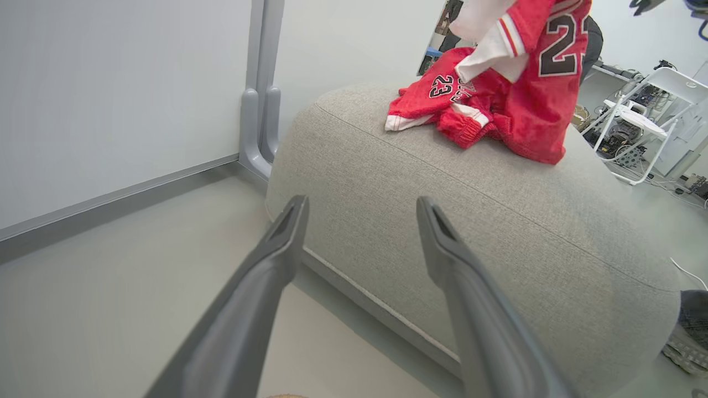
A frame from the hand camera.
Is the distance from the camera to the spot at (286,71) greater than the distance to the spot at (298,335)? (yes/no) Yes.
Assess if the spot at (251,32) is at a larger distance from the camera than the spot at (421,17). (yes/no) No.
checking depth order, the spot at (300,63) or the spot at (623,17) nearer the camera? The spot at (300,63) sits closer.
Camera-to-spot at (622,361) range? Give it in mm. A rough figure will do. About 271 mm from the camera.
